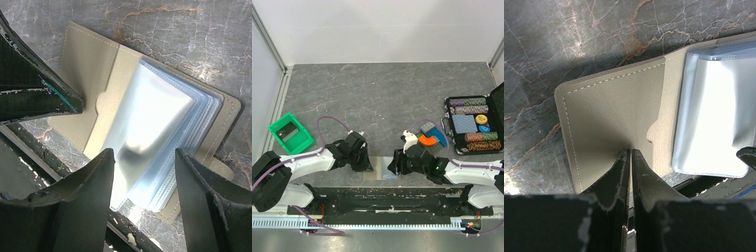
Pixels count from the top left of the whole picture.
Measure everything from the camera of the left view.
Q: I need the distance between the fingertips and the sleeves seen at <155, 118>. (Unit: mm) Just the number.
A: 25
